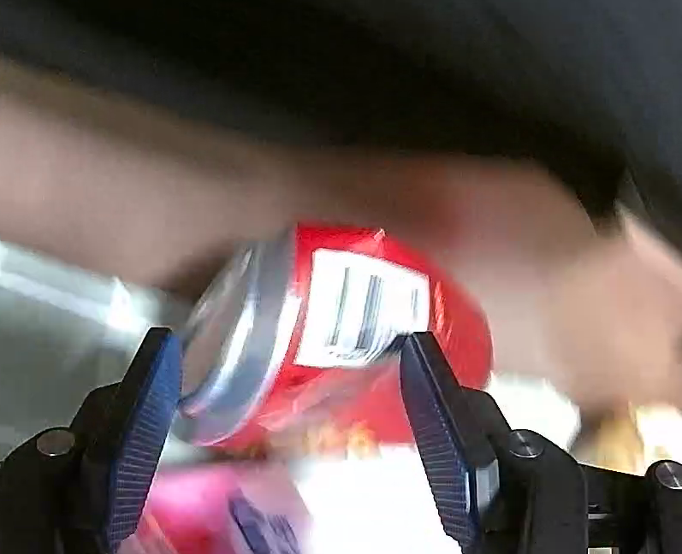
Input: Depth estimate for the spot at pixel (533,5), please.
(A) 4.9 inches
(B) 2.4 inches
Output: B
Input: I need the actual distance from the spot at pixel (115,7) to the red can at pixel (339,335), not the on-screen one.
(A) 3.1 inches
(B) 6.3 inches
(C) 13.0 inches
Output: A
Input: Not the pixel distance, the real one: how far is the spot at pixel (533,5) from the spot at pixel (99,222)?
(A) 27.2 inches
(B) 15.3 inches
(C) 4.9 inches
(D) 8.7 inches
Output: C
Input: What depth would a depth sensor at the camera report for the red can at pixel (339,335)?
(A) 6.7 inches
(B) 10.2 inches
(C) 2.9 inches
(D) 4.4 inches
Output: D
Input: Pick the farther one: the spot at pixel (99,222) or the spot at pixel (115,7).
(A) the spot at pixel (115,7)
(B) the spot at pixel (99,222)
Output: B
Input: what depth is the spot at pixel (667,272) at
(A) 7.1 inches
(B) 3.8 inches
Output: A
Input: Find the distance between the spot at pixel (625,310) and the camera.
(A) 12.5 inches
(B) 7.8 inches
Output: B
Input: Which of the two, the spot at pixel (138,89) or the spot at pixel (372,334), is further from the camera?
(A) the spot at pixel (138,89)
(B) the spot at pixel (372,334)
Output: B
